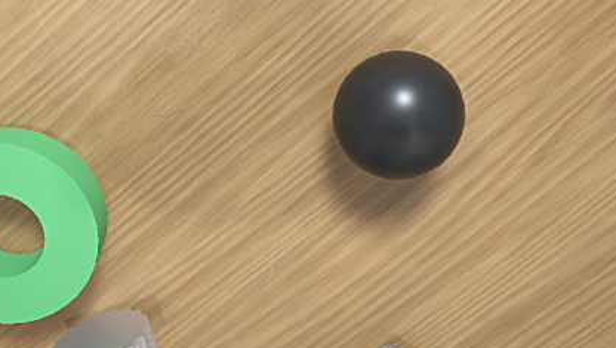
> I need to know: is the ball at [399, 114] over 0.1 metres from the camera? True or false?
True.
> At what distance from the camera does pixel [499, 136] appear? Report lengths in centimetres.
25.3
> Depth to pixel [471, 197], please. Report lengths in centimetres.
26.0
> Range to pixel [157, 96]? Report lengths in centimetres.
23.3
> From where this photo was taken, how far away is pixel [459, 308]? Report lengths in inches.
10.8
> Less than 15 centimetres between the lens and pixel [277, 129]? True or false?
False.
